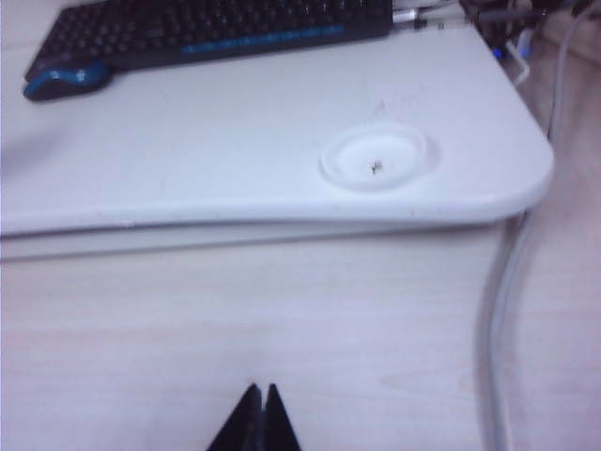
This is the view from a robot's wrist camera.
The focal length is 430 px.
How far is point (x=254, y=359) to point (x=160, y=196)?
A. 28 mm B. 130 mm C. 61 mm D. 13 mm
B.
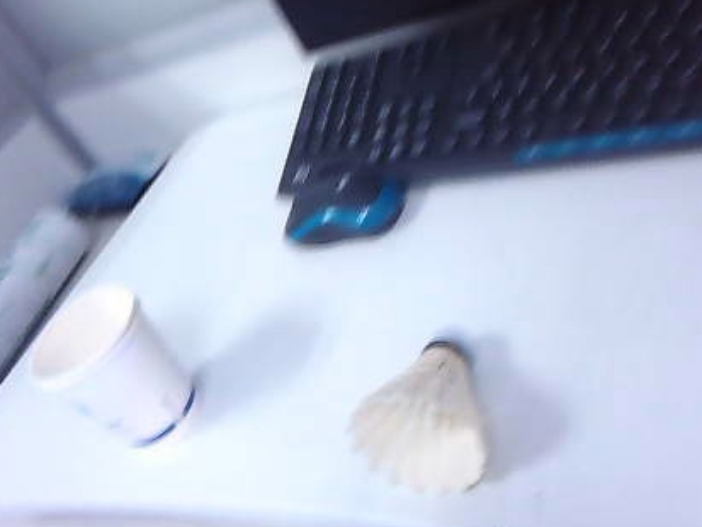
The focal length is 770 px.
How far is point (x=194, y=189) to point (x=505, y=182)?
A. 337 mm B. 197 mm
A.
